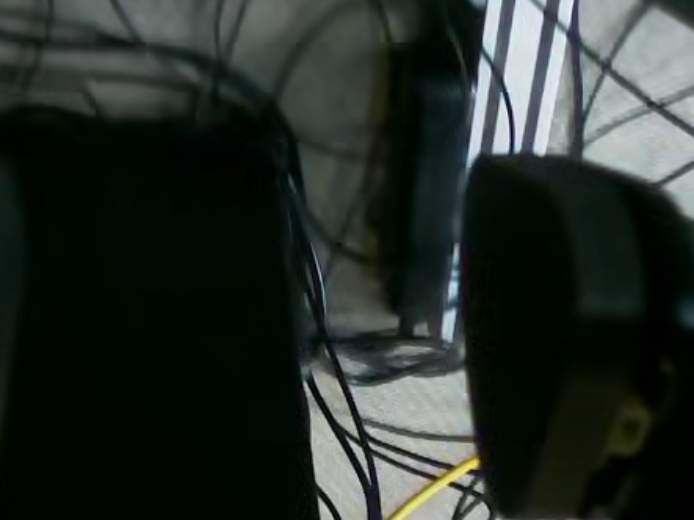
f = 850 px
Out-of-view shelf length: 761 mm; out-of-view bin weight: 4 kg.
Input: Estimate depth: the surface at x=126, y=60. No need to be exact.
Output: The camera is 64cm from the surface at x=126, y=60.
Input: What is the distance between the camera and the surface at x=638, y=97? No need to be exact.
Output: I'd say 70cm.
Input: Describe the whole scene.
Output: Large dark shapes fill the left and right sides of the view, with a pale floor visible between them. Many thin cables cross the floor, and a striped, light-coloured metallic strip runs behind the dark shape on the right. The picture is dim and partly blurry.
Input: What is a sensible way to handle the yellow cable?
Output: Lift it gently and avoid tugging or sharply bending it.
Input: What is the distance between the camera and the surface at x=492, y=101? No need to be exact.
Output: About 66cm.
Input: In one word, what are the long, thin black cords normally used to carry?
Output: Electricity
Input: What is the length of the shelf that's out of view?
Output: The shelf is 761 mm long.
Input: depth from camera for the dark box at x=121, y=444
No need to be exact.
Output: Roughly 34cm from the viewpoint.
